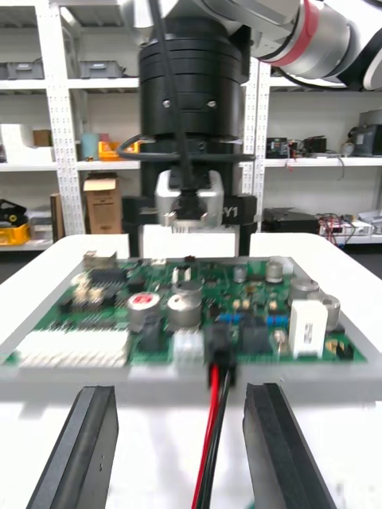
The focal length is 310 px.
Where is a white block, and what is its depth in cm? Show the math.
Location: (308, 324)
Endpoints: (305, 354), (310, 300)
Size in the image = √((310 − 305)² + (354 − 300)²) = 54 px
Physical size ≈ 2.8 cm
Depth = focal length × physical size / size in the image = 310 × 2.8 / 54 = 16.1 cm
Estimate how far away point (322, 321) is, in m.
0.161
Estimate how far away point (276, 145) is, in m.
2.483
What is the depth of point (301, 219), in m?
2.569
